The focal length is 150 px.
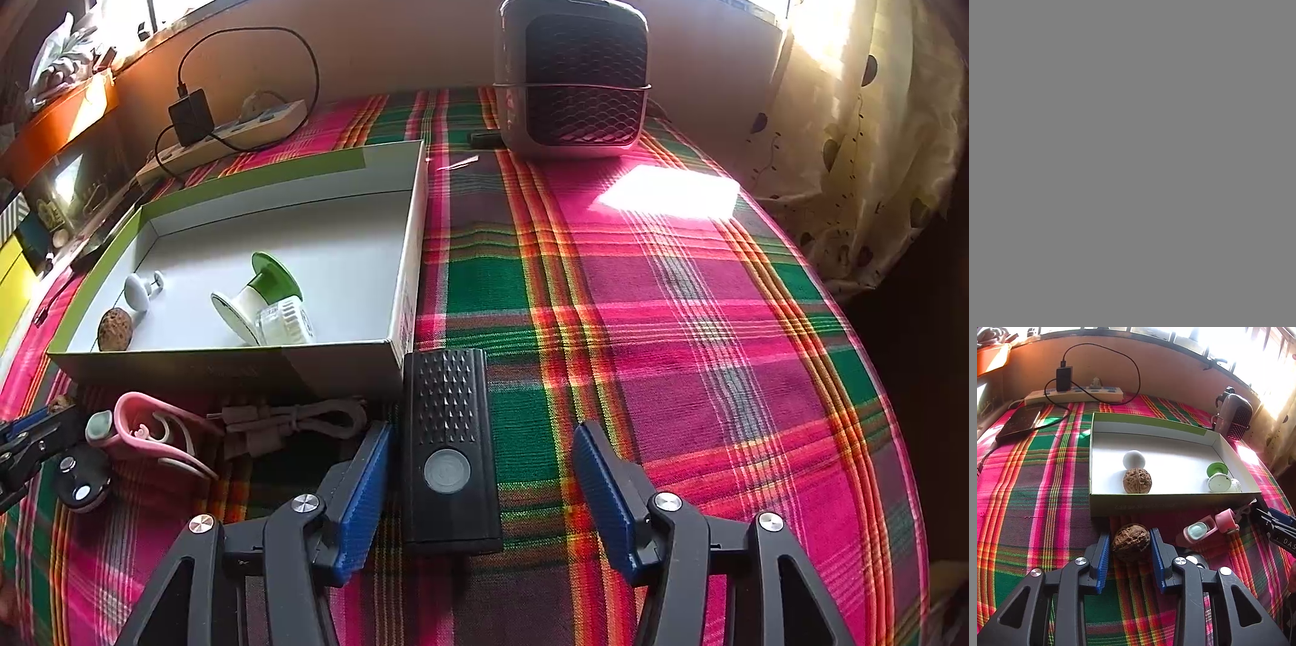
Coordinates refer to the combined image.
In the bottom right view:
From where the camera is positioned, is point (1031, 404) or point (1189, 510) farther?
point (1031, 404)

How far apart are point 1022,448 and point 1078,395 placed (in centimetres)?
20.9

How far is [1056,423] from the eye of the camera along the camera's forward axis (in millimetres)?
227

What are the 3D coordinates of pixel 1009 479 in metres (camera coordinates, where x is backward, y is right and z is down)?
(-0.134, -0.153, -0.010)

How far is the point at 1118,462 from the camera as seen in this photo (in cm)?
18.5

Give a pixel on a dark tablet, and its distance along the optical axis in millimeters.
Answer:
(1022, 423), 193 millimeters

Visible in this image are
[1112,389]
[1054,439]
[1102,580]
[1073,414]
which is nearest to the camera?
[1102,580]

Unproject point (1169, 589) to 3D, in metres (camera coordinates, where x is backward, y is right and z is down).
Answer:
(-0.063, 0.018, 0.052)

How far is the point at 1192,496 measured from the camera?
0.434 feet

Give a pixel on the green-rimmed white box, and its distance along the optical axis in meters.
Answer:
(1166, 502), 0.133 meters

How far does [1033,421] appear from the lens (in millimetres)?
198

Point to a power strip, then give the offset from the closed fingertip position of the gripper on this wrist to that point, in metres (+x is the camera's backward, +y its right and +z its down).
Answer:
(1074, 394), offset (-0.162, -0.138, -0.264)

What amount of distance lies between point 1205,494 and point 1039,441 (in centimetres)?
22.8

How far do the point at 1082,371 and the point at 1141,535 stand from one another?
48.4 cm

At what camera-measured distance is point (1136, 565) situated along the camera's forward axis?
113mm

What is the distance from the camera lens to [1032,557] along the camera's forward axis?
0.09 m

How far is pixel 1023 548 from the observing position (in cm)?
9.6

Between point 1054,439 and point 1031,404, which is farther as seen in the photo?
point 1031,404

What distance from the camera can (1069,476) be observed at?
15.8 centimetres

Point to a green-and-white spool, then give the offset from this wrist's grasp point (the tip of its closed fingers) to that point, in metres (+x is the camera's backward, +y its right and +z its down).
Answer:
(1217, 476), offset (-0.044, 0.110, -0.054)

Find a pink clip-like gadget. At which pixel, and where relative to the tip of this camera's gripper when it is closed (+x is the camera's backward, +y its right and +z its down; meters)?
(1210,527), offset (-0.005, 0.081, -0.001)

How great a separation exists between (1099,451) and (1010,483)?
123 millimetres

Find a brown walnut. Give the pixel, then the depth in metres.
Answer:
(1130, 543), 0.101 metres
